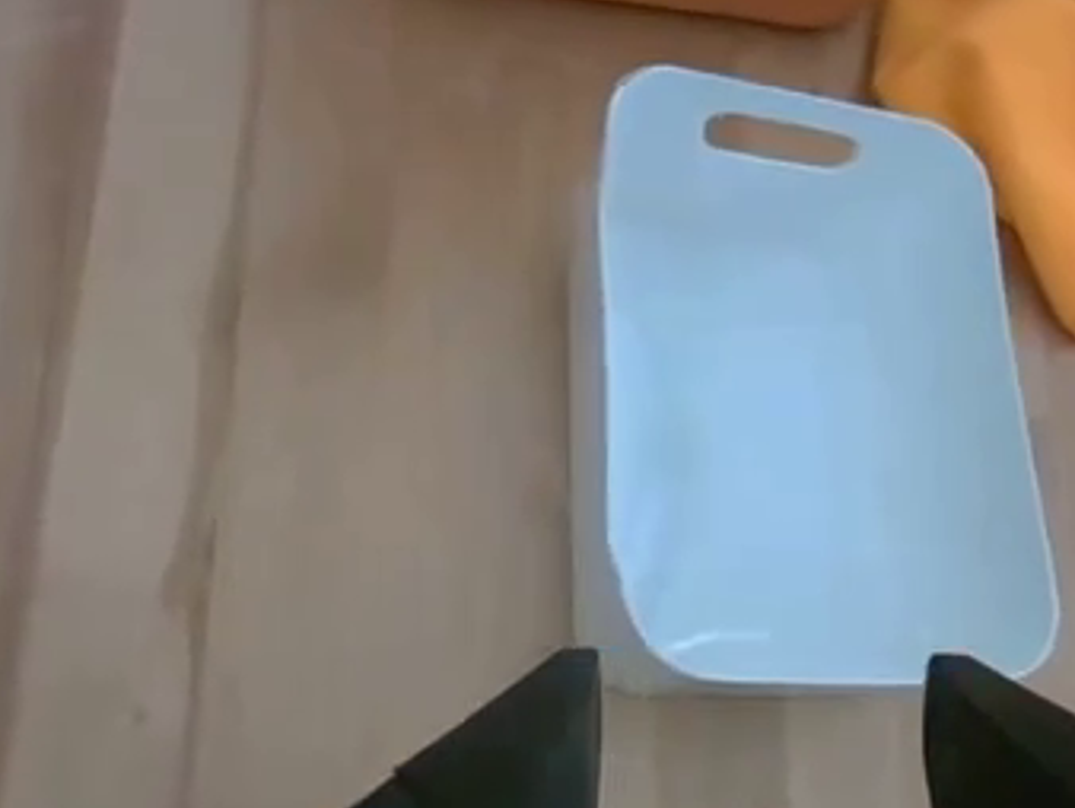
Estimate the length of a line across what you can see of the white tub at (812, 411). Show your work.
True size ≈ 20.4 cm
Opposite edges: (818, 97), (818, 688)
Size in pixels = 688 - 97 = 591 px
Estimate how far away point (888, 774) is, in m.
0.368
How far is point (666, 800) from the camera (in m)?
0.339
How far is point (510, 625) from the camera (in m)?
0.339
